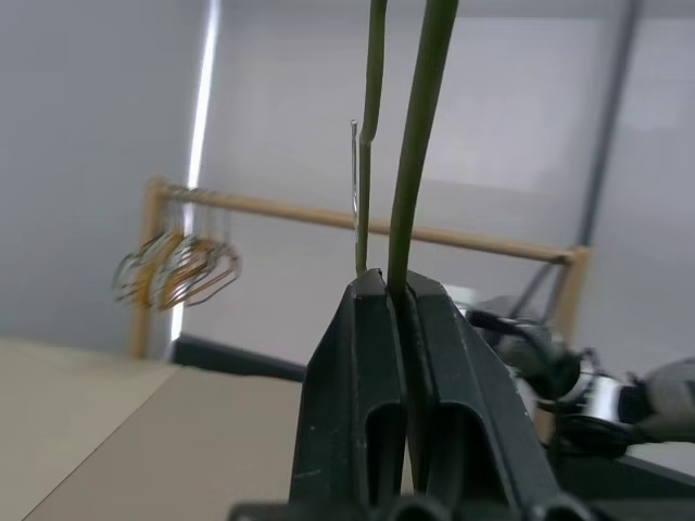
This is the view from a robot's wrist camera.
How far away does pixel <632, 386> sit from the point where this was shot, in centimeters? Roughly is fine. 40 centimeters.
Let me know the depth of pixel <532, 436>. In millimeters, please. 62 millimeters.
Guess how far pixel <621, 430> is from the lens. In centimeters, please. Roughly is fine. 40 centimeters.
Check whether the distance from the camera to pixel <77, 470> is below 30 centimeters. No.
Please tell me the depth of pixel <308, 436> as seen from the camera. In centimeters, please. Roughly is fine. 6 centimeters.
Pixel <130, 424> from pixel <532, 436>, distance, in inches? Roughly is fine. 24 inches.
